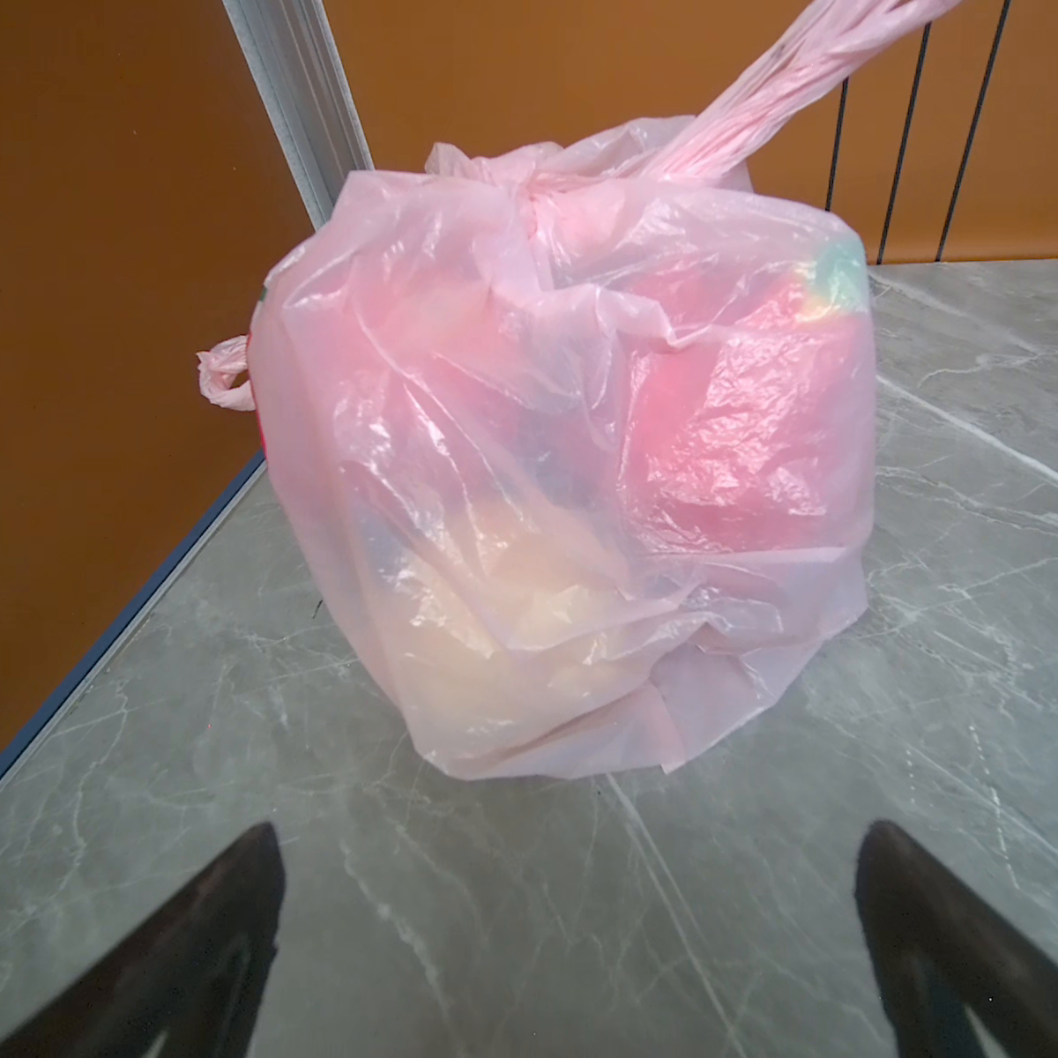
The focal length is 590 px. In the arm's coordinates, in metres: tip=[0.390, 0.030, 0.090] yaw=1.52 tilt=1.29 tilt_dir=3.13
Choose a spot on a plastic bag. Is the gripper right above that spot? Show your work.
Plastic bag: pixel (555, 358)
Going straight down, the gripper lands at: (607, 985)
Gap right in the image ≈ 0.000 m
Gap up in the image ≈ 0.104 m
Image right, in the arm's axes = (cos(yaw), sin(yaw)) = (cos(1.52), sin(1.52)) = (0.051, 0.999)
Image up, in the arm's axes = (-sin(yaw), cos(yaw)) = (-0.999, 0.051)
Move = gap right × image right + gap up × image up = 0.000 × (0.051, 0.999) + 0.104 × (-0.999, 0.051) = (-0.104, 0.005) m
Target = tip + move = (0.390, 0.030) + (-0.104, 0.005) = (0.286, 0.035) m
Length of the move = √((-0.104)² + 0.005²) = 0.104 m
Lined up (within 0.02 m)? 0.104 ≥ 0.02, so no
